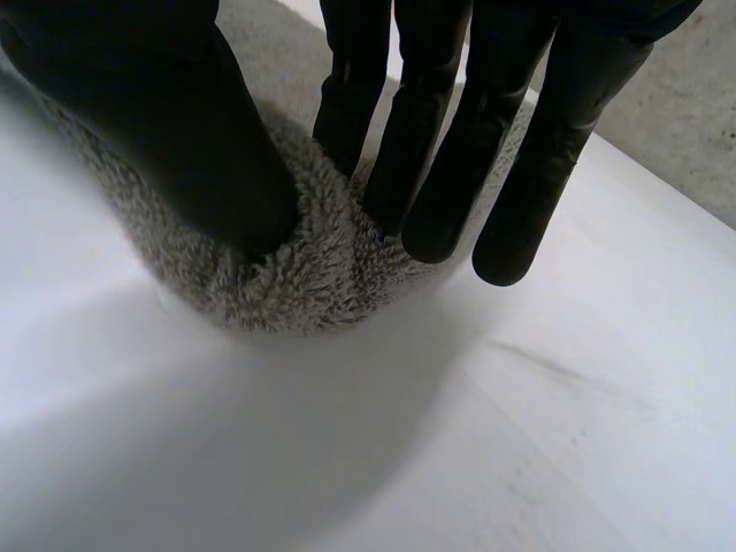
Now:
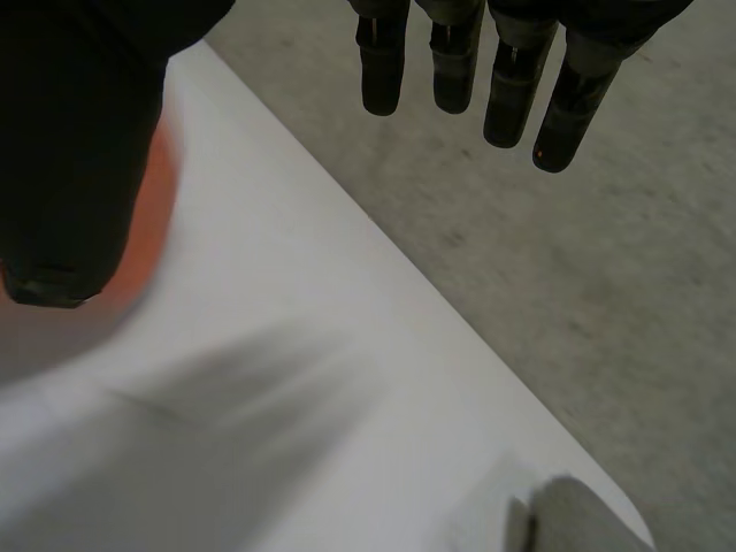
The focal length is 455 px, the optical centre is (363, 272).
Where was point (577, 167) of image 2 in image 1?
out of view
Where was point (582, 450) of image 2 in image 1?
out of view
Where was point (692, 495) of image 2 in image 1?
out of view
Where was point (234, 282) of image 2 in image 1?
hidden
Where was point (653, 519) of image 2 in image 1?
out of view
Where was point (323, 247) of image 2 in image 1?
[582, 171]
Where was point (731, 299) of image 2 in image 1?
out of view
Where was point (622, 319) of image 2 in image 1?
out of view
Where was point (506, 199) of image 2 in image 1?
out of view
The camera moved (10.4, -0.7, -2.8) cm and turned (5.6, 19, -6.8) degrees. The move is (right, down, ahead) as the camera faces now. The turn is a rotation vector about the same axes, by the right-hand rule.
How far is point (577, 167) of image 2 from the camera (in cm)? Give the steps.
Same point in image 1: out of view, so can't triangulate
Estimated depth ≈ 58.3 cm
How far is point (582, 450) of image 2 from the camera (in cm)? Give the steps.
Same point in image 1: out of view, so can't triangulate
Estimated depth ≈ 60.7 cm
